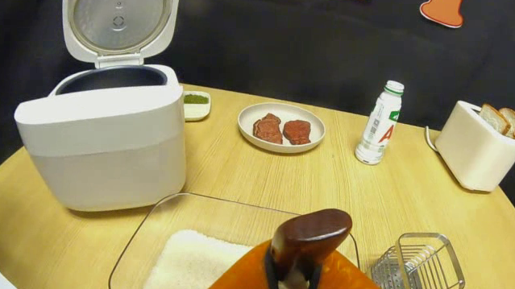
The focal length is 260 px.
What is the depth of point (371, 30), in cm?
71.4
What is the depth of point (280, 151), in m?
0.52
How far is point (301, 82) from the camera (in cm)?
83.9
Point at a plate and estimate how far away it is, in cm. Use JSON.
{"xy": [289, 113], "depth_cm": 68.9}
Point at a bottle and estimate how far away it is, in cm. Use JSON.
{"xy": [382, 119], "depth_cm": 48.1}
